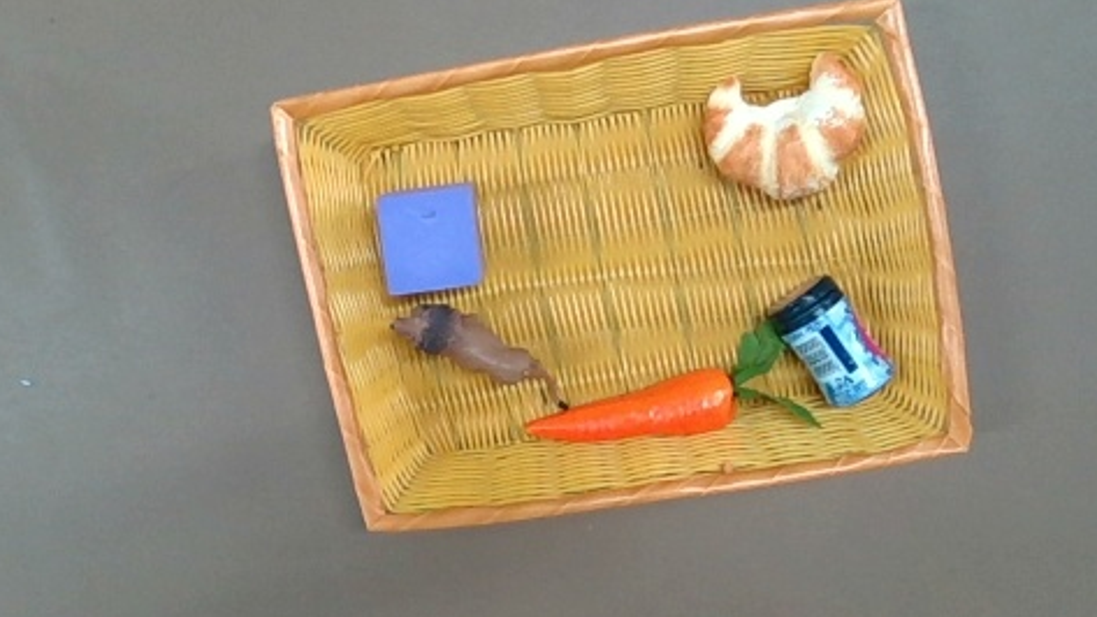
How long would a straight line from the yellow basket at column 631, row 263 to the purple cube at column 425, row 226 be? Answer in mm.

My estimate is 149 mm.

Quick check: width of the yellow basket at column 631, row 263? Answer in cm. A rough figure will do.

I'd say 40 cm.

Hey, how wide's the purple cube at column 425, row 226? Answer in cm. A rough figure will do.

I'd put it at 6 cm.

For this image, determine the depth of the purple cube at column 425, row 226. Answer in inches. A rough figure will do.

Approximately 22 in.

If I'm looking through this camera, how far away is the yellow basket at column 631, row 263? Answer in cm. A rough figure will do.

Around 62 cm.

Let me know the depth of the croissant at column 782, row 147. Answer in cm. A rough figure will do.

It's about 56 cm away.

